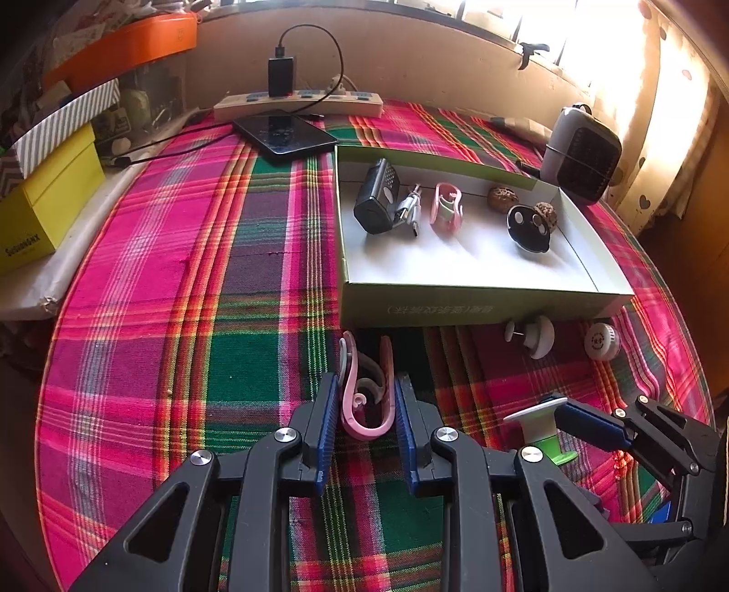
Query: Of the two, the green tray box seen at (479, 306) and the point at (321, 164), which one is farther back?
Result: The point at (321, 164).
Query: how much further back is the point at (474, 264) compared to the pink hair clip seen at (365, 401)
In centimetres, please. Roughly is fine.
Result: Around 7 centimeters.
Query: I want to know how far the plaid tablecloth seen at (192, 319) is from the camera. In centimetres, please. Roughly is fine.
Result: Around 14 centimeters.
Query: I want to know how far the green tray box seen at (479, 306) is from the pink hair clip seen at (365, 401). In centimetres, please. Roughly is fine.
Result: Around 8 centimeters.
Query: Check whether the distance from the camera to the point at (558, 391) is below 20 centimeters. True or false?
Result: True.
